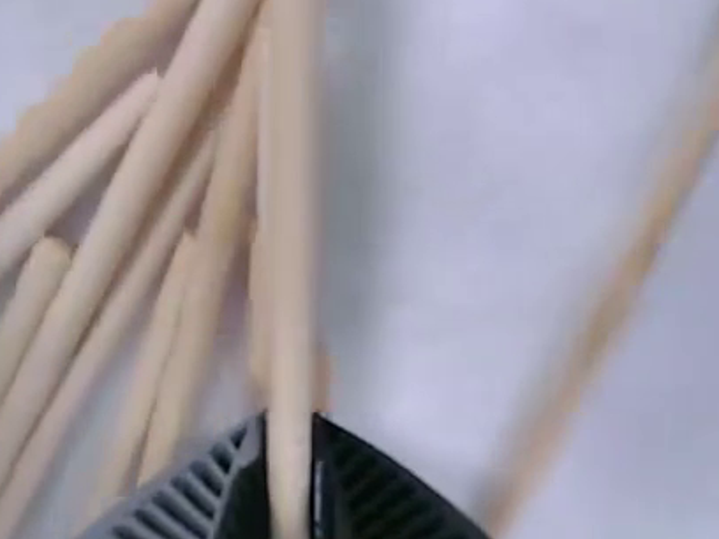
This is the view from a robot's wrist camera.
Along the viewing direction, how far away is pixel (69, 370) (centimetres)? Approximately 12.8 centimetres
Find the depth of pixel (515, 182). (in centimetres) Approximately 11.7 centimetres
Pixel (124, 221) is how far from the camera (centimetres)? Approximately 11.8 centimetres
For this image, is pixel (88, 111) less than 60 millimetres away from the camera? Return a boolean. False
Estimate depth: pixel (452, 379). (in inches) Approximately 5.1 inches
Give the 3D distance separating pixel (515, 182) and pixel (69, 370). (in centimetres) Approximately 7.7 centimetres
